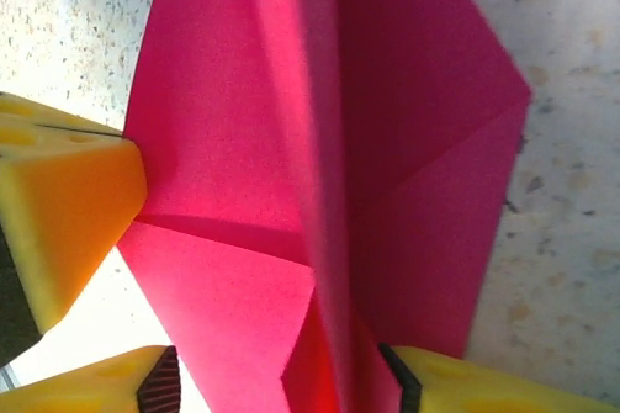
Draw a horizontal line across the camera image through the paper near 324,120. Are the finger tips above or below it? below
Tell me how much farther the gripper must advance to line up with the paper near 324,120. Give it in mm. 22
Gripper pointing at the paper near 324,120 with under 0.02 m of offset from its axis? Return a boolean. false
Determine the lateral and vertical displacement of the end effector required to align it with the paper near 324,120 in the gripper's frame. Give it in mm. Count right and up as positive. [9, 43]
